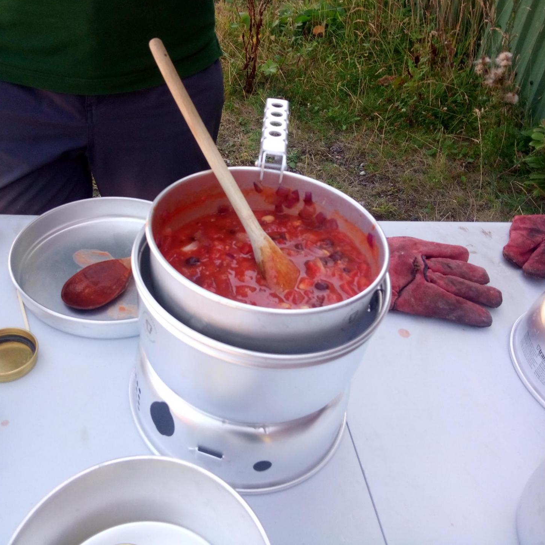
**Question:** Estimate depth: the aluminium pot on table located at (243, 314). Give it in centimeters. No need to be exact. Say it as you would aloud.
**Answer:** fifty-six centimetres

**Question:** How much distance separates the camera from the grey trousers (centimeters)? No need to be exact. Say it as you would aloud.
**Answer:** one hundred one centimetres

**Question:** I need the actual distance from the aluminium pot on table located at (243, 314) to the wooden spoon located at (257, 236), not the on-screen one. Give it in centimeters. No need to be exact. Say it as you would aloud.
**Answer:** thirteen centimetres

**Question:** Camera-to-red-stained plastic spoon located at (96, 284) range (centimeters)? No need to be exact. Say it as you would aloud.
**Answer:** eighty-four centimetres

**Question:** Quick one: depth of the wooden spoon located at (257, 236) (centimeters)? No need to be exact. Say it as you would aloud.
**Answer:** sixty-seven centimetres

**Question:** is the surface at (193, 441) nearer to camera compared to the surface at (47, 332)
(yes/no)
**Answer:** yes

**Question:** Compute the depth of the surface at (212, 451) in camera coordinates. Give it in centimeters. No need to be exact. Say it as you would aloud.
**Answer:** sixty-seven centimetres

